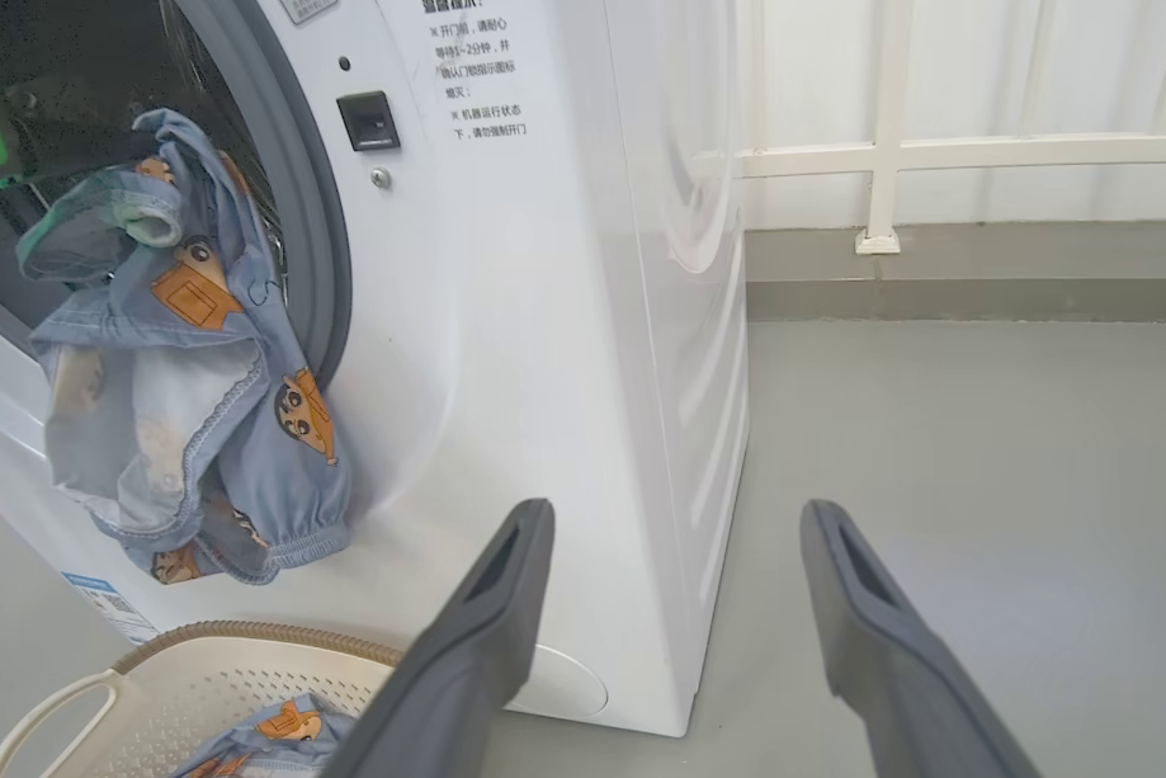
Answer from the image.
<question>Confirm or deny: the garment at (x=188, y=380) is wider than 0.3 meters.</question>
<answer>No</answer>
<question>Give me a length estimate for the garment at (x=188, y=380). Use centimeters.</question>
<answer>22.8 centimeters</answer>
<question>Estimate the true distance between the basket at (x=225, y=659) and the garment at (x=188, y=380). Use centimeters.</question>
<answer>27.9 centimeters</answer>
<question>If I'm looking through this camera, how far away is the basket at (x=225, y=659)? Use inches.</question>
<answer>18.9 inches</answer>
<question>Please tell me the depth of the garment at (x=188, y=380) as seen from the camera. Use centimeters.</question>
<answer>31.8 centimeters</answer>
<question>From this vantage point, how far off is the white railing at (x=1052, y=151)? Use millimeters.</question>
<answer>900 millimeters</answer>
